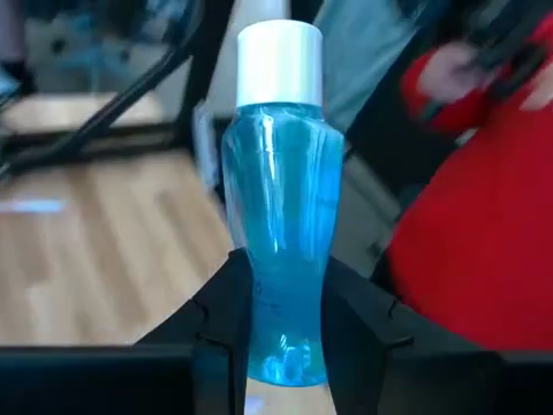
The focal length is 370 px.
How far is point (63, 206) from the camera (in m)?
0.57
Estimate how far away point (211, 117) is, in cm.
68.7
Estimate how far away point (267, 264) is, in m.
0.09
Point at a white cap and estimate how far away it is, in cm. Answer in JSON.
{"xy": [279, 60], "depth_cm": 9.4}
